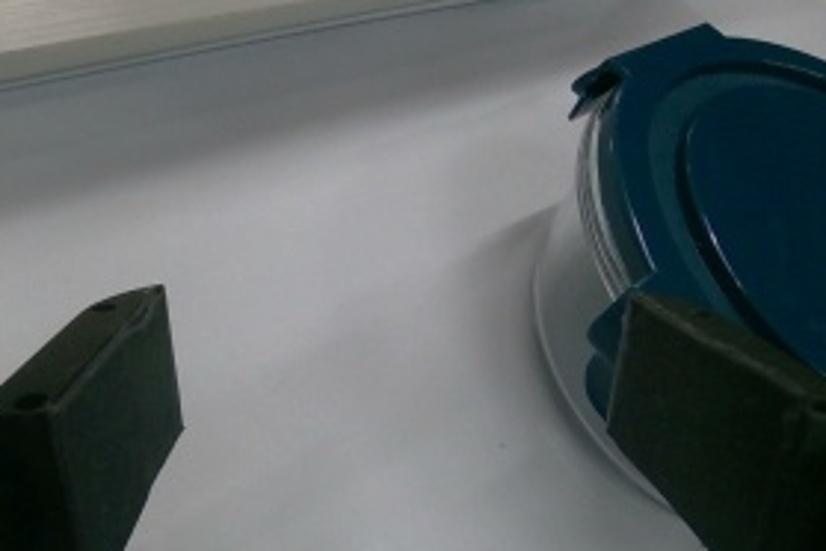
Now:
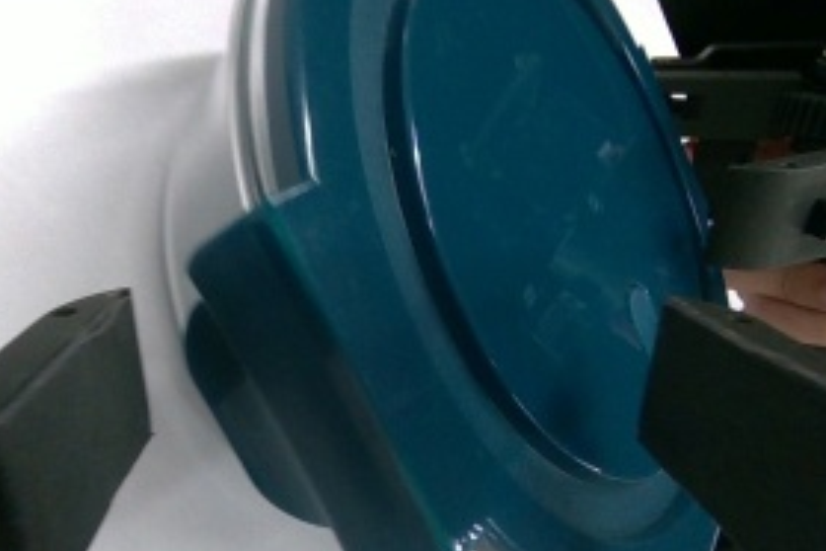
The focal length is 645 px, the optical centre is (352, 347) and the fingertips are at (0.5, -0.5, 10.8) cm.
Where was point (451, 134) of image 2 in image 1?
[741, 216]
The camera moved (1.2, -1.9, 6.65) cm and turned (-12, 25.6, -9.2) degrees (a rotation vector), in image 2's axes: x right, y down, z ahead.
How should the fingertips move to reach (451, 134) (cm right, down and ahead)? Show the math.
Same point in image 1: (741, 216)
Lens distortion: small
Corrected for the turn = (741, 216) rotated by (12, -25.6, 9.2) degrees = (448, 135)
Parallax in x = 448 - 451 = -3 px, too small to triangulate
Depth ≈ 9.9 cm
Right of the camera = (x - centre x) * depth / focal length = (451 - 352) * 9.9 / 645 = 1.5 cm
Down from the camera = (y - centre y) * depth / focal length = (134 - 347) * 9.9 / 645 = -3.3 cm
Offset = (right, down, depth) - fingertips = (1.5, -3.3, 9.9) - (0.5, -0.5, 10.8) = (1.0, -2.8, -0.9) cm
Between the fingers? no
